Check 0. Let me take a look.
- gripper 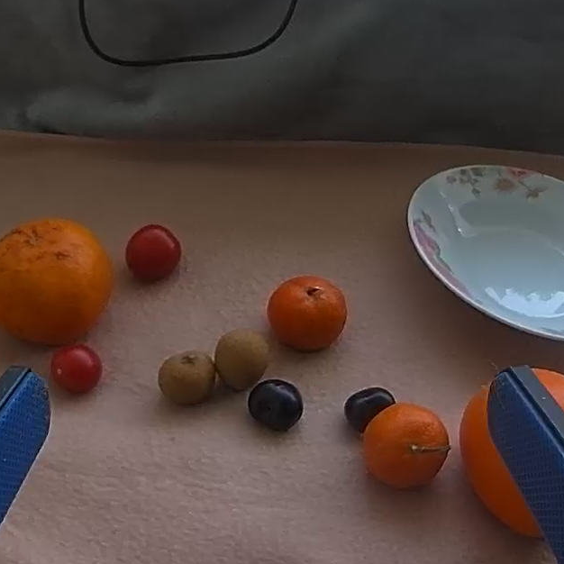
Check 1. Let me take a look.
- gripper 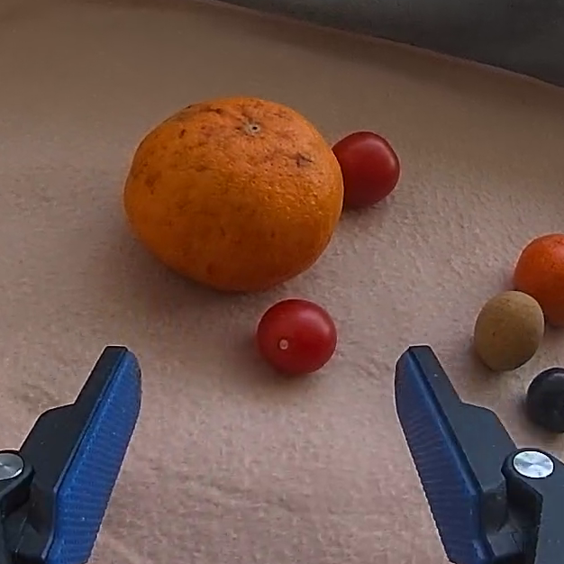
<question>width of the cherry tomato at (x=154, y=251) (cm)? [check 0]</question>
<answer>My estimate is 3.4 centimetres.</answer>
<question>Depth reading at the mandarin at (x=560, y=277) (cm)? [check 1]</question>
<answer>Estimated at 19.7 centimetres.</answer>
